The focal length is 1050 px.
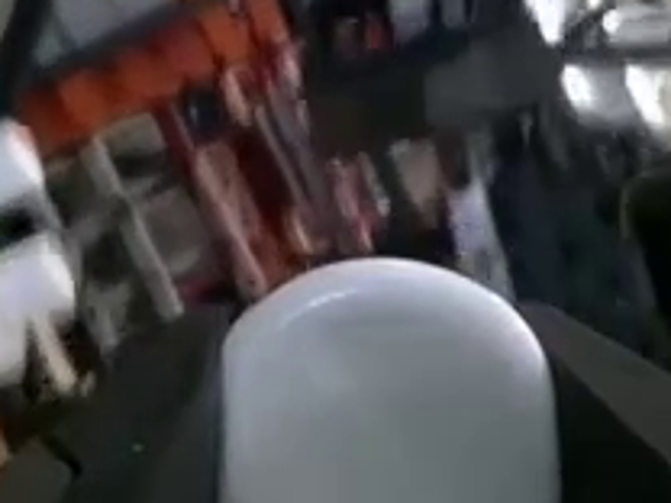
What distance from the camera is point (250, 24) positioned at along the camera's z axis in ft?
8.020

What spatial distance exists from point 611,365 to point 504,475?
0.013 m

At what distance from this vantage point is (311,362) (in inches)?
3.47

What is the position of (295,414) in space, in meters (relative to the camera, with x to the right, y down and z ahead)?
(-0.004, 0.013, 0.088)

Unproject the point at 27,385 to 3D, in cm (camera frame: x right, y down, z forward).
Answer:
(-20.3, 8.7, 67.9)

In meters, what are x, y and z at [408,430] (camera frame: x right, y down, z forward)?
(0.006, 0.015, 0.088)

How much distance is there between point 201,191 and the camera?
7.772 ft

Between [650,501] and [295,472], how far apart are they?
0.092ft

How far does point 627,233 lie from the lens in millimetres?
255

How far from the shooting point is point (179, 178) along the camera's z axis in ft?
7.861

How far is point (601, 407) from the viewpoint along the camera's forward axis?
0.083 meters

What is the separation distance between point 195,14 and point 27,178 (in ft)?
7.043

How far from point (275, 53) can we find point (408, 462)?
2393 millimetres

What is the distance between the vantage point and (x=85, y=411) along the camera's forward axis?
79 mm

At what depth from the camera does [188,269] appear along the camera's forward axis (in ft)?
7.773

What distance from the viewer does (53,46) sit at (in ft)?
8.165

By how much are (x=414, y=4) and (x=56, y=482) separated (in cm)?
20.2
